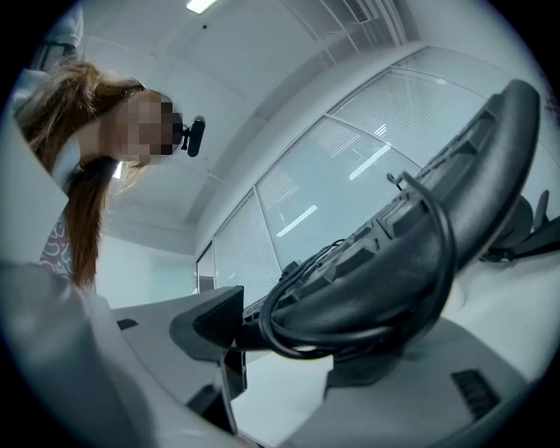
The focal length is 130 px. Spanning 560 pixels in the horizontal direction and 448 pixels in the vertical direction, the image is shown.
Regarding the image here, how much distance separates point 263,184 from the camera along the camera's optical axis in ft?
4.143

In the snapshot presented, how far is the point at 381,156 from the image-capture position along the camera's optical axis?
61.1 centimetres

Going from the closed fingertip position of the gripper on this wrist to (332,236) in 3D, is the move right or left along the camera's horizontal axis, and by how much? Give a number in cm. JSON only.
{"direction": "right", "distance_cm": 27.5}

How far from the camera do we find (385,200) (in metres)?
0.560

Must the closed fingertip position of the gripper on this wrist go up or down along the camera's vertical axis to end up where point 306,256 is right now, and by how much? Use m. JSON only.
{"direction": "down", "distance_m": 0.142}

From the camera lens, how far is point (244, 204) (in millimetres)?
1388

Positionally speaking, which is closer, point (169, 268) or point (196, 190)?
point (169, 268)

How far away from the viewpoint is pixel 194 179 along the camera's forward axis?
2.026 metres

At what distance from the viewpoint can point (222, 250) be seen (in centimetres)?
143.3

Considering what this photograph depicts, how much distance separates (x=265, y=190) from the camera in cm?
121.1

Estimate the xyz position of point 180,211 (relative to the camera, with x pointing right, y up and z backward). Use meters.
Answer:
(-2.165, 0.270, -2.364)

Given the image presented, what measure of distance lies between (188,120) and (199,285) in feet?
8.685

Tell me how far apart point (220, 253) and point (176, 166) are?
1.686 m

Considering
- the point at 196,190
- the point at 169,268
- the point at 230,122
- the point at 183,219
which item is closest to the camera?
the point at 230,122

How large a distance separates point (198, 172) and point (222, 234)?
51.53 inches

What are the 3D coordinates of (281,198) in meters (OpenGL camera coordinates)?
(-0.017, 0.208, -1.044)

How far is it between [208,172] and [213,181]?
187 millimetres

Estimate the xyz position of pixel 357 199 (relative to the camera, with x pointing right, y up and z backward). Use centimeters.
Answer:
(40.4, 13.7, -66.0)

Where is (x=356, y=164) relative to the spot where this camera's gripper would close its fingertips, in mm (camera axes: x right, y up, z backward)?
(453, 420, -600)

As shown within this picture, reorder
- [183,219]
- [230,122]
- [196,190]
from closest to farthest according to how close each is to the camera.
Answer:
[230,122], [196,190], [183,219]

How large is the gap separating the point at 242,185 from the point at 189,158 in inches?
48.34

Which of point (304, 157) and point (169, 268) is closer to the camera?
point (304, 157)

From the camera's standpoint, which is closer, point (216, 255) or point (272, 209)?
point (272, 209)

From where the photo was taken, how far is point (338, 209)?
2.358 ft

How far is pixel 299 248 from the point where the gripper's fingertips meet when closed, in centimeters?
72.0

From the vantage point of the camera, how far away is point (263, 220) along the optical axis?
1.107 meters

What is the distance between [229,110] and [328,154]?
5.453 ft
